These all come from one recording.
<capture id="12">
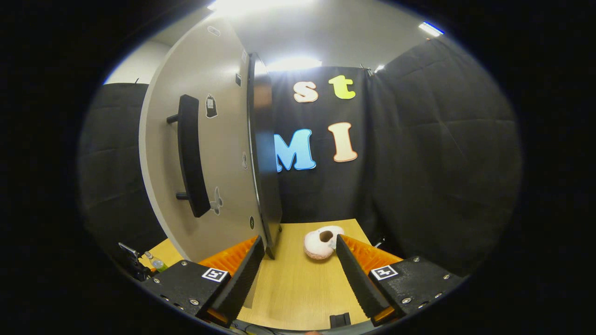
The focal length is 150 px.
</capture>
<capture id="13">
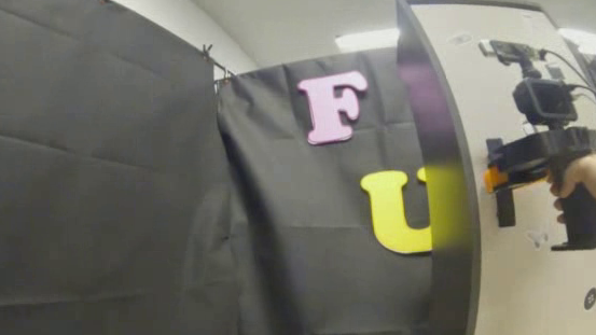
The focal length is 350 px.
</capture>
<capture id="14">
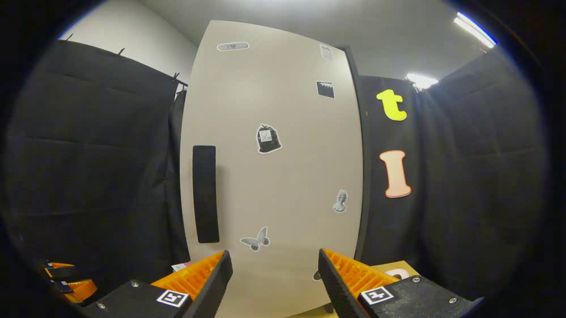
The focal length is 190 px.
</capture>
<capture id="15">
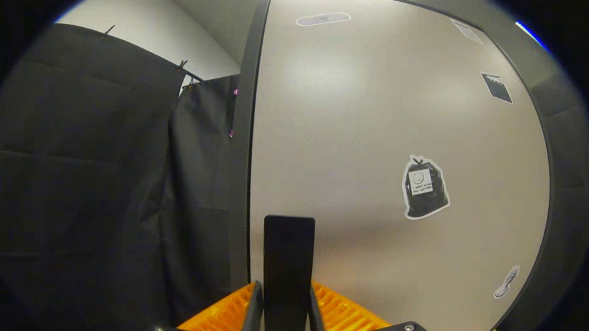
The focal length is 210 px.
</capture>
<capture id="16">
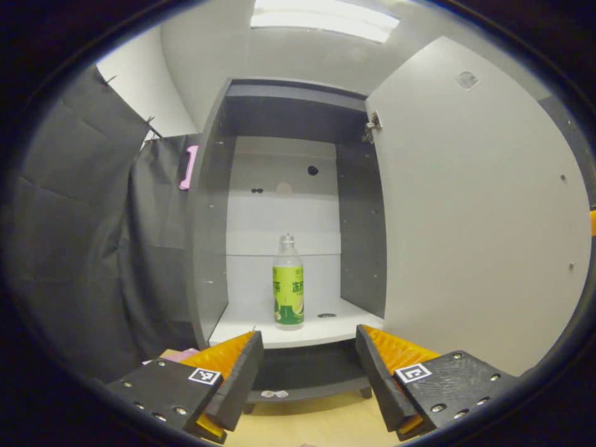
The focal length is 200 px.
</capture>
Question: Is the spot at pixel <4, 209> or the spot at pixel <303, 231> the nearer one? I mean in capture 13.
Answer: The spot at pixel <4, 209>.

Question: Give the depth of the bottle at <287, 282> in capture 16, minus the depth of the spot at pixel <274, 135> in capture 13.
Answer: -1.046 m.

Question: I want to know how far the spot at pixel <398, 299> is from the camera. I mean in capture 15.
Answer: 0.119 m.

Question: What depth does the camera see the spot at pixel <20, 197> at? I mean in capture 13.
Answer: 0.511 m.

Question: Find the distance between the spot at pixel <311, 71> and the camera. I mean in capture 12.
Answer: 0.900 m.

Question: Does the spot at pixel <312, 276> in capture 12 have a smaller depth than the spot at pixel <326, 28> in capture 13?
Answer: Yes.

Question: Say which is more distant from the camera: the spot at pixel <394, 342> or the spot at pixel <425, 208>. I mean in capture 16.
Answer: The spot at pixel <425, 208>.

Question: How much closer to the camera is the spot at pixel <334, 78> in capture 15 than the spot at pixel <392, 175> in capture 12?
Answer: 0.529 m.

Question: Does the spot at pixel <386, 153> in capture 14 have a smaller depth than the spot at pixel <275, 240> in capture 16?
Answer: No.

